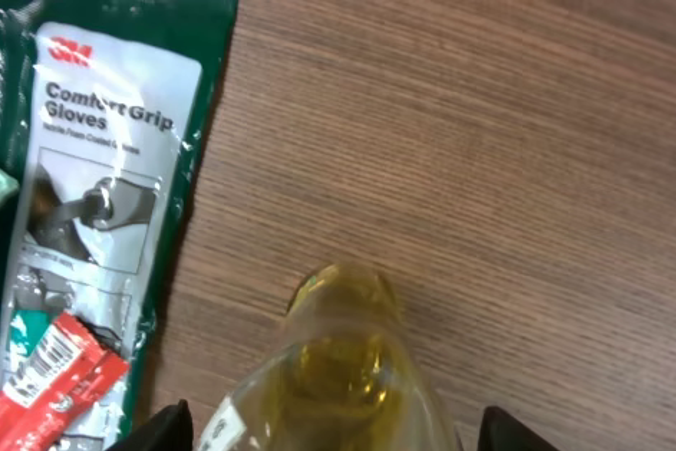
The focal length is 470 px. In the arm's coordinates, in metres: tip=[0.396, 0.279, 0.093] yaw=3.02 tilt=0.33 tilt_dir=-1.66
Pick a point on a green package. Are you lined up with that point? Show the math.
Green package: pixel (104, 71)
Going straight down, the gripper lands at: (338, 317)
Error right in the picture: about -0.088 m
Error up in the picture: about 0.097 m
Picture right, in the arm's axes = (cos(yaw), sin(yaw)) = (cos(3.02), sin(3.02)) = (-0.993, 0.121)
Picture up, in the arm's axes = (-sin(yaw), cos(yaw)) = (-0.121, -0.993)
Move = error right * picture right + error up * picture up = -0.088 * (-0.993, 0.121) + 0.097 * (-0.121, -0.993) = (0.076, -0.107) m
Target = tip + move = (0.396, 0.279) + (0.076, -0.107) = (0.472, 0.172) m
Distance to move = sqrt(0.076^2 + (-0.107)^2) = 0.131 m
Lined up (within 0.02 m)? 0.131 >= 0.02, so no
